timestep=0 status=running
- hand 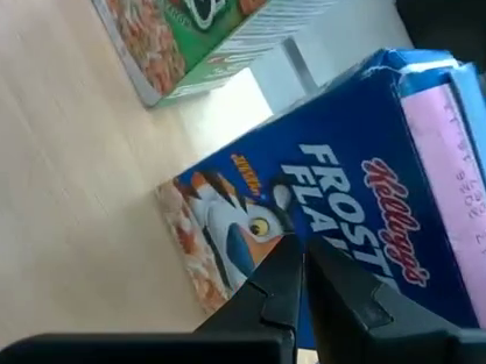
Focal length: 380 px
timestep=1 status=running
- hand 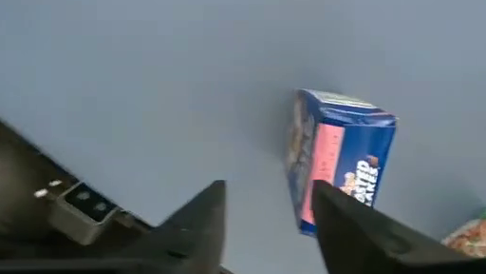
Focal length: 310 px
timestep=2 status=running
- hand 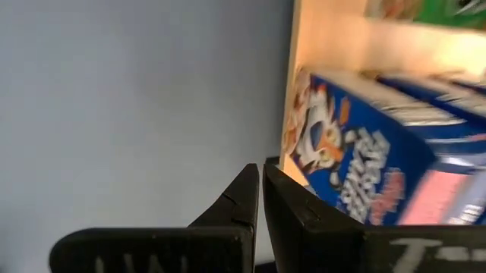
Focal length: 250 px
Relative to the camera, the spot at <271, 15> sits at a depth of 213 mm.
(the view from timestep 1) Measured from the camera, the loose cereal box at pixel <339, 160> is 158 mm away.
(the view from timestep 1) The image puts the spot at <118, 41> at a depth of 289 mm.
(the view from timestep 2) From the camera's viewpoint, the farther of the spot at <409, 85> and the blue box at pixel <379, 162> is the spot at <409, 85>.
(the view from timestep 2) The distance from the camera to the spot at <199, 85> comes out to 227 mm.
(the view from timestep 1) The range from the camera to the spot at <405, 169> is 279 mm.
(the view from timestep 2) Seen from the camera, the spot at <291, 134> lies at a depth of 211 mm.
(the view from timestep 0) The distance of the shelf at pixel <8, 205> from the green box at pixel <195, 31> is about 90 mm.
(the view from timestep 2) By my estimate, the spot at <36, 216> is 249 mm from the camera.
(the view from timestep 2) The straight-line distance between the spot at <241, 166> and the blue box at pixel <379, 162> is 175 mm.
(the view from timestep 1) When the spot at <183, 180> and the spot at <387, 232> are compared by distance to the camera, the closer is the spot at <387, 232>.
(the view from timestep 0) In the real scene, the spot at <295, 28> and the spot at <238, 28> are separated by 30 mm, point to point.
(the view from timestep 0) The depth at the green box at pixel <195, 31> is 128 mm.
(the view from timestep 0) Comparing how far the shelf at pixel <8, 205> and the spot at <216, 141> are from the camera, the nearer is the shelf at pixel <8, 205>.
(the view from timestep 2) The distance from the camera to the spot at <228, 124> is 251 mm.
